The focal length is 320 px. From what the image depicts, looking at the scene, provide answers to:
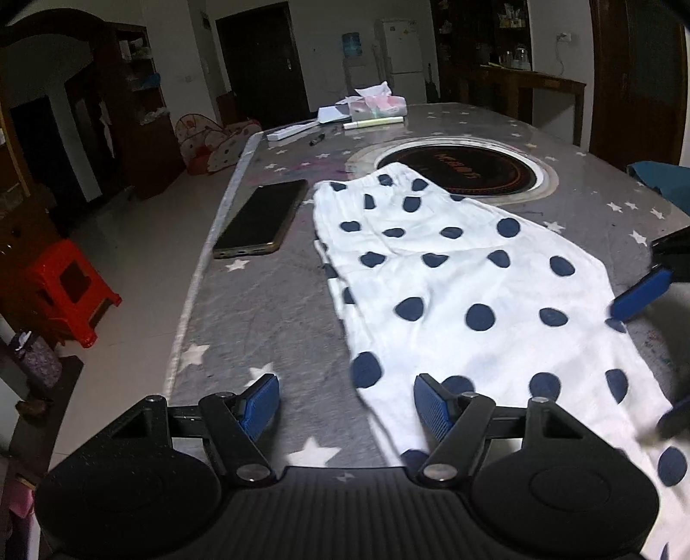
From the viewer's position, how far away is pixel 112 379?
1.084 meters

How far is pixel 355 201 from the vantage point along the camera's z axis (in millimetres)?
316

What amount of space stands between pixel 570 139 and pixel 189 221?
3.148 m

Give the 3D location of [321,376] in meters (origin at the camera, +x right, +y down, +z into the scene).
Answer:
(-0.015, 0.043, 0.187)

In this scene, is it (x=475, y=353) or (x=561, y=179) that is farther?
(x=561, y=179)

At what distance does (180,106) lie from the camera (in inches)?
117.94

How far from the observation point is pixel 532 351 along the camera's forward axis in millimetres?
159

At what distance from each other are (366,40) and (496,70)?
110.17 inches

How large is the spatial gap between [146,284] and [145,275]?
11.2 centimetres

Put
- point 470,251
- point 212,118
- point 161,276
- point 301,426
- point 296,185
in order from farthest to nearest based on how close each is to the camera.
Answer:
point 212,118 > point 161,276 > point 296,185 > point 470,251 > point 301,426

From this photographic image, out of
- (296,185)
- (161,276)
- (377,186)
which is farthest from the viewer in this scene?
(161,276)

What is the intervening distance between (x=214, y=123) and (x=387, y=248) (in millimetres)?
3941

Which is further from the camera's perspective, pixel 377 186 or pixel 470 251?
pixel 377 186

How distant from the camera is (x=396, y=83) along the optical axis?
3.552m

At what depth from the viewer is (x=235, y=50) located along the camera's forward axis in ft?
10.744

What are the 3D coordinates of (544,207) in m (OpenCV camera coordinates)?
(0.222, -0.107, 0.300)

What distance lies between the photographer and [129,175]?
2.788 meters

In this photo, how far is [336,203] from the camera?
0.307m

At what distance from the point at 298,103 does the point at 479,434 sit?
194.01 inches

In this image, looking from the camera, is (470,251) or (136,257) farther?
(136,257)

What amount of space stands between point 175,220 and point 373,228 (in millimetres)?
2419

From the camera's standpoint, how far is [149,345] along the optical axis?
1216mm

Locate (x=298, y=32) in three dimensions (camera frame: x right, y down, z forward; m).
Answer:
(-0.681, -3.793, 3.249)
